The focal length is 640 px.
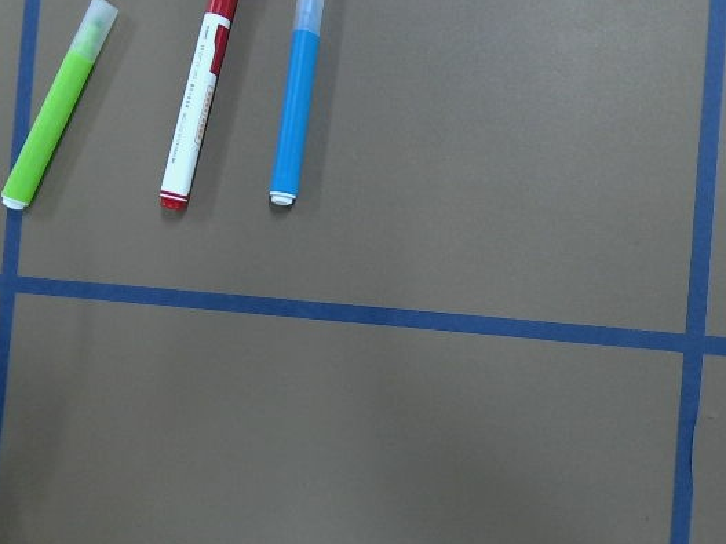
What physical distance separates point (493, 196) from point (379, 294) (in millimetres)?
84

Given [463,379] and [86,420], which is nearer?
[463,379]

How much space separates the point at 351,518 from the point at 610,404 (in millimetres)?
156

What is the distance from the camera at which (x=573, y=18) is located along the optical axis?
34.7cm

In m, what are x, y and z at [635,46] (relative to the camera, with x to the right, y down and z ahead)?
(0.151, -0.125, 0.343)

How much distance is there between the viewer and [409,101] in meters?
0.36

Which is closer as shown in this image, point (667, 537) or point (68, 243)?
point (667, 537)

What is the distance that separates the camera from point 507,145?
13.83 inches

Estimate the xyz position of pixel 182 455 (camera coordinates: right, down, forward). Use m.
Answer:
(-0.104, 0.105, 0.371)

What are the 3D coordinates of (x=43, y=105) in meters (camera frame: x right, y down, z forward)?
(-0.188, -0.098, 0.373)

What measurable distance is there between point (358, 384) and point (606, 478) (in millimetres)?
143

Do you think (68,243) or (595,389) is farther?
(68,243)

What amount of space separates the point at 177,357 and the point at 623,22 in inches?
12.40

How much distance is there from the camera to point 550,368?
13.69 inches

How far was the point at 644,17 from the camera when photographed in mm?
343

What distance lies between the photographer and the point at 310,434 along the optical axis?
1.189 ft

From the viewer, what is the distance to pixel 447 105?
13.98 inches

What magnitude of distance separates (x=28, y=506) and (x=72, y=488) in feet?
0.10

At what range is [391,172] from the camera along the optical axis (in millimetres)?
359

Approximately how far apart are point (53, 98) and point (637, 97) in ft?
1.09

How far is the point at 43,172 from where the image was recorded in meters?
0.38
